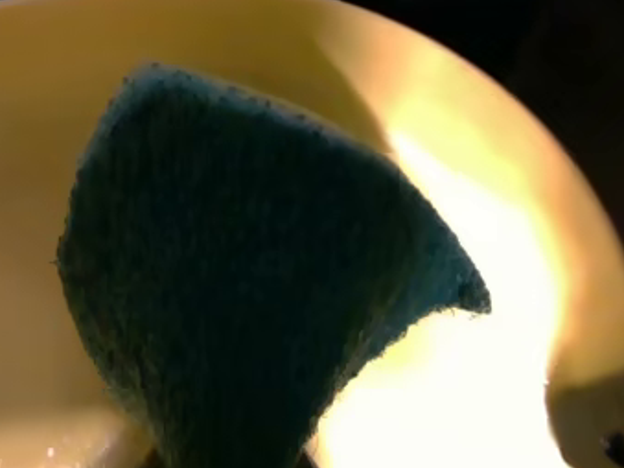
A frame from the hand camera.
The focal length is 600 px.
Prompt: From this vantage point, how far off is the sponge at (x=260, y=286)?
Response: 3.1 inches

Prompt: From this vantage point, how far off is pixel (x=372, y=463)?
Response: 5.2 inches

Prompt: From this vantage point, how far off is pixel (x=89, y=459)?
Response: 4.1 inches

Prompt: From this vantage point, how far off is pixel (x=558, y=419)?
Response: 5.4 inches

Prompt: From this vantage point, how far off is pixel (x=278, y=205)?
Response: 3.1 inches

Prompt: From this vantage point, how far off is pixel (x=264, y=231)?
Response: 3.1 inches

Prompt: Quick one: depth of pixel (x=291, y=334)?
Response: 3.1 inches

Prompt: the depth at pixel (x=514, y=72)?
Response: 5.2 inches

